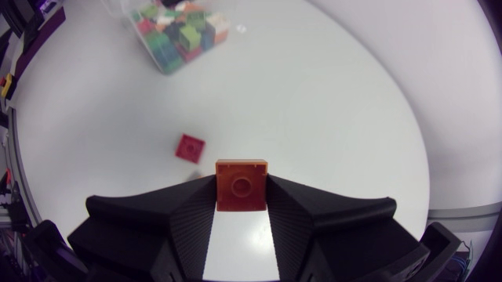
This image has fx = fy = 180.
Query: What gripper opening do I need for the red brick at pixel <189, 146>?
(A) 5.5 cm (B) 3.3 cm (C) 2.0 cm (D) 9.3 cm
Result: B
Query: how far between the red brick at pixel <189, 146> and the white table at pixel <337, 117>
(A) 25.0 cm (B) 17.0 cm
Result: A
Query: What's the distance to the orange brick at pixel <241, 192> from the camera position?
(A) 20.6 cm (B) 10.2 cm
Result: B
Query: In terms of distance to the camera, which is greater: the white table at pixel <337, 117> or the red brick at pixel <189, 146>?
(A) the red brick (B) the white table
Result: B
